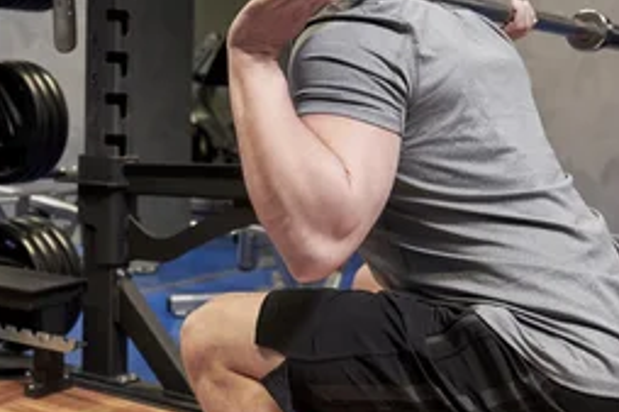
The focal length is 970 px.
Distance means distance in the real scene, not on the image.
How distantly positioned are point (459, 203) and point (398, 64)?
0.21 metres

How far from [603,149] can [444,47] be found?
3.41m

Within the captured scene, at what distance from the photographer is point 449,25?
1.34m

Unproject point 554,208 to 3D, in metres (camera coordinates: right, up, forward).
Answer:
(0.32, 0.00, 1.36)

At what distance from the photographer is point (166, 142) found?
6.01 m

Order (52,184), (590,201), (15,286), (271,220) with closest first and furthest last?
1. (271,220)
2. (15,286)
3. (590,201)
4. (52,184)

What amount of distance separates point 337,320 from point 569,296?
0.30 m

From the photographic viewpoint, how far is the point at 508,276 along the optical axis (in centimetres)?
132

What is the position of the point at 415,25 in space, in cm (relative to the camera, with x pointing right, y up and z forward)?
(13, 23, 130)

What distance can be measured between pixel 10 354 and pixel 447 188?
1957 millimetres

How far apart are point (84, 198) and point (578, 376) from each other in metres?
1.66

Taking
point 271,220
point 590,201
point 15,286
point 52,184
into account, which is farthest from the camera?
point 52,184

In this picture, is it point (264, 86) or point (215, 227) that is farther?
point (215, 227)

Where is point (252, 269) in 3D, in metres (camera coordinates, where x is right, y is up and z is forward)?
(-0.30, -0.32, 5.00)

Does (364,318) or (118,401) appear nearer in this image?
(364,318)

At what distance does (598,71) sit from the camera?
4496 millimetres

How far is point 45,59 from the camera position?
240 inches

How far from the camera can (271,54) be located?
127cm

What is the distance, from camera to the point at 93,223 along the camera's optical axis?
260 centimetres

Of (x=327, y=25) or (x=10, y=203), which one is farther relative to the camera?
(x=10, y=203)

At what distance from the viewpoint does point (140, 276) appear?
200 inches

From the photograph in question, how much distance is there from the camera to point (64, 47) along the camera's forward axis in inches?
46.9

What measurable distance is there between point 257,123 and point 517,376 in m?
0.46
